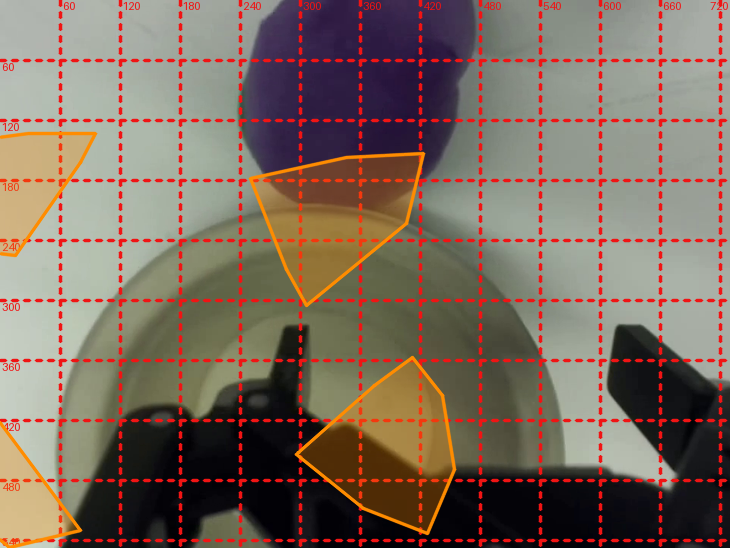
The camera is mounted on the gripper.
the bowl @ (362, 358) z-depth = 21 centimetres
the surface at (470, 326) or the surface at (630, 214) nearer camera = the surface at (470, 326)
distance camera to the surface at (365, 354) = 21 centimetres
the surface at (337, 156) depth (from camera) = 15 centimetres
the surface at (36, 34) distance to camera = 20 centimetres
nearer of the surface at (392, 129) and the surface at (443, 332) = the surface at (392, 129)
